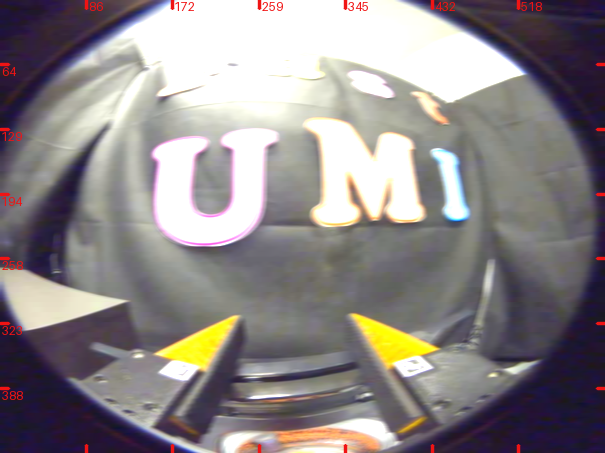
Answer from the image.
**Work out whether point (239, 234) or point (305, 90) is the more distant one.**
point (305, 90)

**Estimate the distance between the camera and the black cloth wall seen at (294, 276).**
around 0.381 m

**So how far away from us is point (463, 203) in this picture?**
around 0.531 m

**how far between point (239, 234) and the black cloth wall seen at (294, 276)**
around 0.138 m

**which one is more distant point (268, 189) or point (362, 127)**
point (362, 127)

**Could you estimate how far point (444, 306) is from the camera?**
around 0.460 m

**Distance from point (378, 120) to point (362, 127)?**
around 0.083 m

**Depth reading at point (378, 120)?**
around 0.484 m

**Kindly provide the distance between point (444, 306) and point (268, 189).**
around 0.600 m

